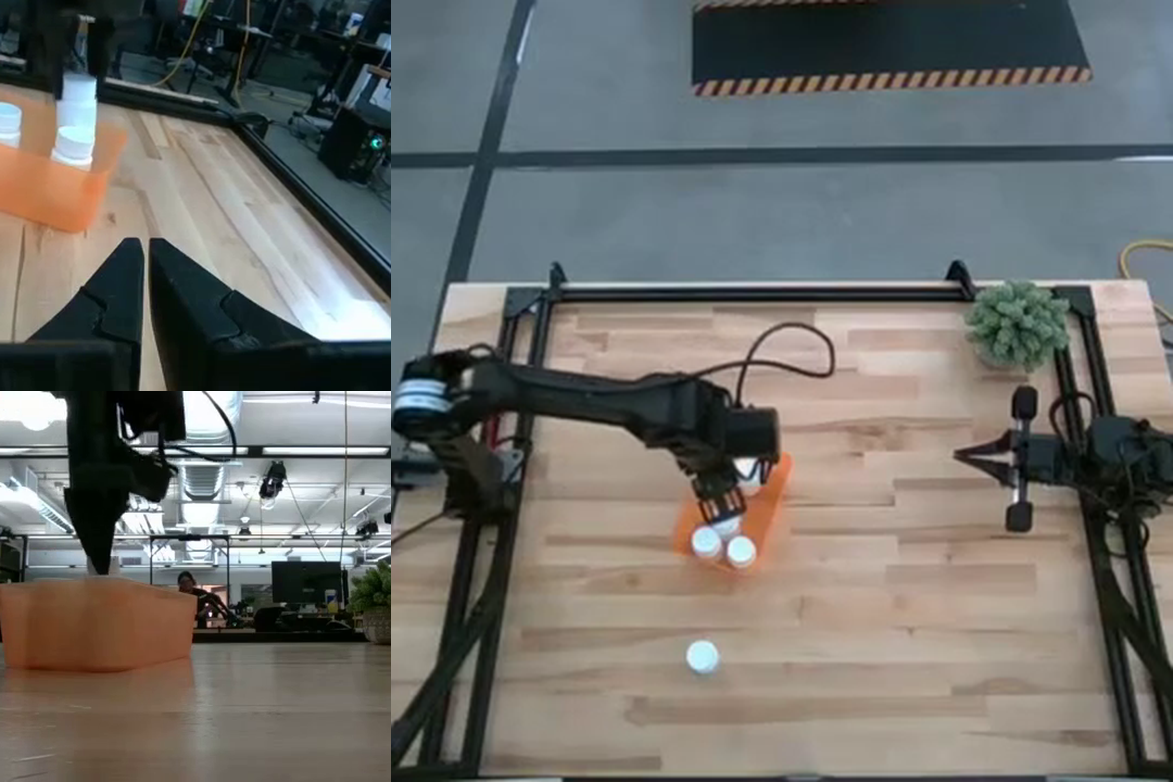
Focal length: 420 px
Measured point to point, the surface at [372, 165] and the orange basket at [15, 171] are 344.5 centimeters apart.
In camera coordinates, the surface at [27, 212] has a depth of 35.4 centimeters.
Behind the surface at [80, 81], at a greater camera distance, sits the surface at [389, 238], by 234.7 centimeters.
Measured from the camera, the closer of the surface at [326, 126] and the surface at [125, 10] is the surface at [125, 10].
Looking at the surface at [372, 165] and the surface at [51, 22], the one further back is the surface at [372, 165].
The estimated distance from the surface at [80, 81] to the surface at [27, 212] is 13.4 centimeters.
